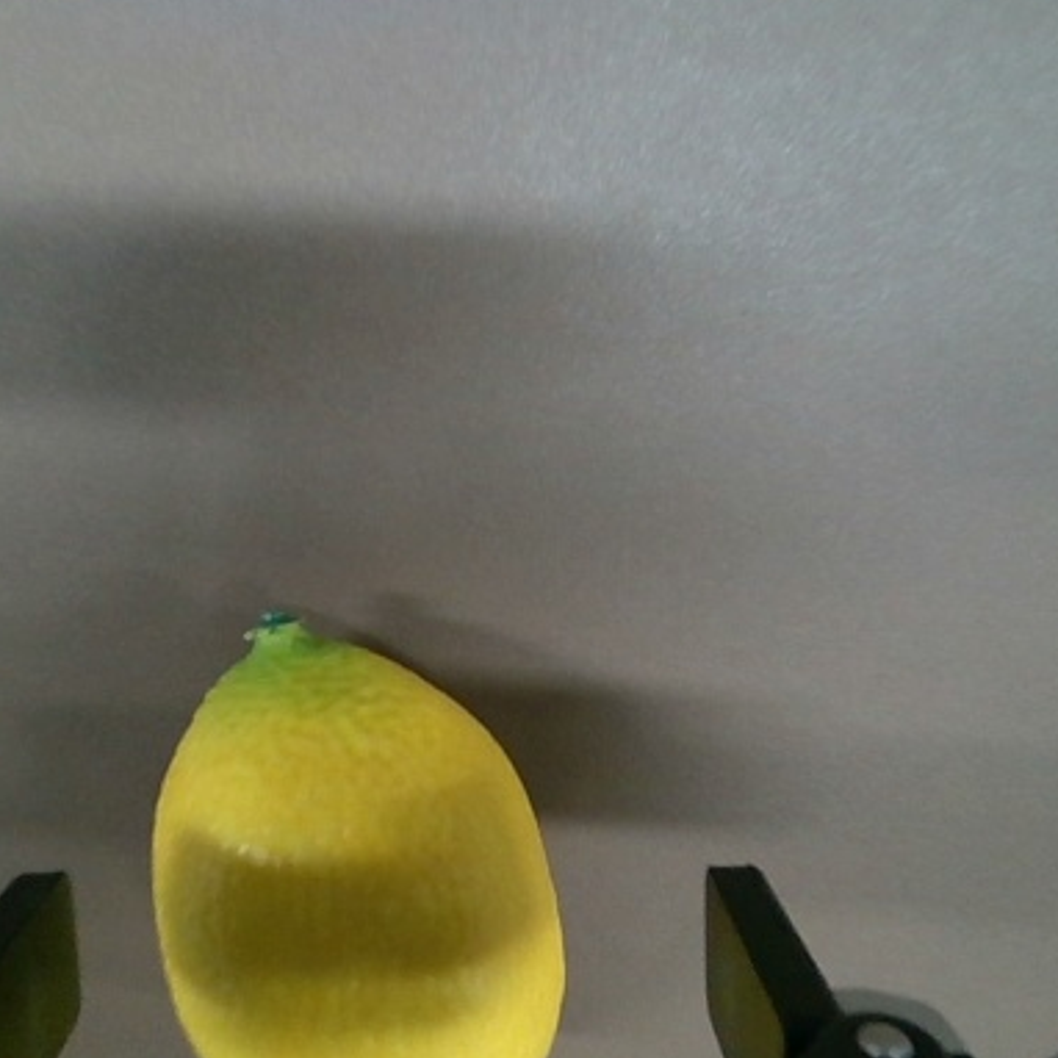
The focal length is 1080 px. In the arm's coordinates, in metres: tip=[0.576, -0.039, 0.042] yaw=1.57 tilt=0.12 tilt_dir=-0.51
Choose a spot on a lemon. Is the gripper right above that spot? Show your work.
Lemon: at (361, 909)
Going straight down, the gripper lands at: (393, 884)
Offset right in the picture ~ -0.003 m
Offset up in the picture ~ 0.003 m
Picture right, in the arm's axes = (cos(yaw), sin(yaw)) = (cos(1.57), sin(1.57)) = (0.001, 1.000)
Picture up, in the arm's axes = (-sin(yaw), cos(yaw)) = (-1.000, 0.001)
Move = offset right * picture right + offset up * picture up = -0.003 * (0.001, 1.000) + 0.003 * (-1.000, 0.001) = (-0.003, -0.003) m
New position = tip + move = (0.576, -0.039) + (-0.003, -0.003) = (0.573, -0.042) m
Length of the move = sqrt((-0.003)**2 + (-0.003)**2) = 0.004 m
Lined up (within 0.02 m)? 0.004 < 0.02, so yes
